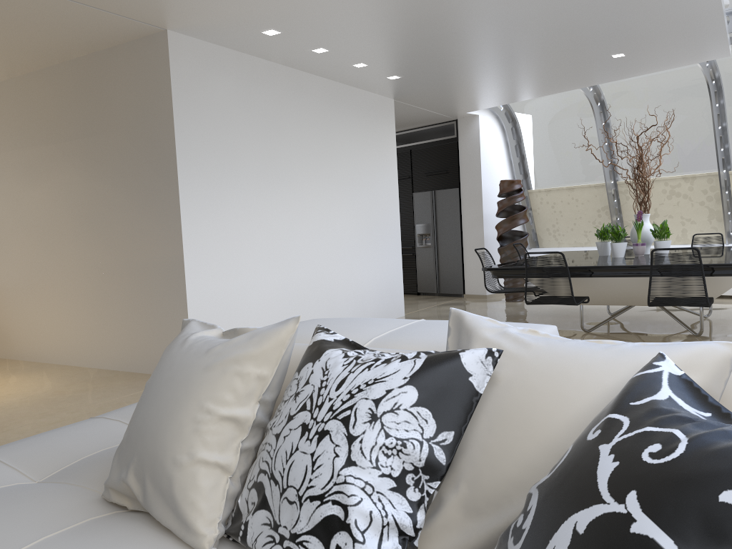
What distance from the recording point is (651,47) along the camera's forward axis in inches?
258

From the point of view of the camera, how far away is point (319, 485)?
1210 mm

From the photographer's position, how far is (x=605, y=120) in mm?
9473

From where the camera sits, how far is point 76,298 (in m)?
6.13

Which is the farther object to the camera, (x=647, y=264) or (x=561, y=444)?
(x=647, y=264)

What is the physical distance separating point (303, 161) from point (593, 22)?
308cm

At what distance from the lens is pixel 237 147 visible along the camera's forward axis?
588 centimetres

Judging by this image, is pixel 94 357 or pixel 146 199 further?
pixel 94 357

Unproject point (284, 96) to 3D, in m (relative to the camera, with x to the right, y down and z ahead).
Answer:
(-0.84, -1.82, 6.47)

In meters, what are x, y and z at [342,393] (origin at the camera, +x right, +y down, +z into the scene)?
(-0.05, 0.25, 1.31)

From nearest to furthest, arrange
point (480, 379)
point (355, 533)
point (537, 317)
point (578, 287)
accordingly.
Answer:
point (355, 533) < point (480, 379) < point (578, 287) < point (537, 317)

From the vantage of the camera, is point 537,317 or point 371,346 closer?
point 371,346

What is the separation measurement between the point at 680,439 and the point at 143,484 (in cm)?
122

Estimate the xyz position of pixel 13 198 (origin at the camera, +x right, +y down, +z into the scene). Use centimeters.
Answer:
(-365, -79, 656)

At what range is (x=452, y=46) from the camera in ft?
20.0

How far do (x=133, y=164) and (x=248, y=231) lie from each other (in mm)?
1164

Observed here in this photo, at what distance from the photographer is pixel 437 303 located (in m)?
9.85

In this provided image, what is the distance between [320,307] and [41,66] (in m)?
3.62

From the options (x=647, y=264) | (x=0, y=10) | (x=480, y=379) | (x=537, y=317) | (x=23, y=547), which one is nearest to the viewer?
(x=480, y=379)

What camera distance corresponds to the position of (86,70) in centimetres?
577

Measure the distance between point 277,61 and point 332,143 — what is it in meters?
1.19

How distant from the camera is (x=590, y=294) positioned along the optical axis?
6.12 meters

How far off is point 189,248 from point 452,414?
448 centimetres
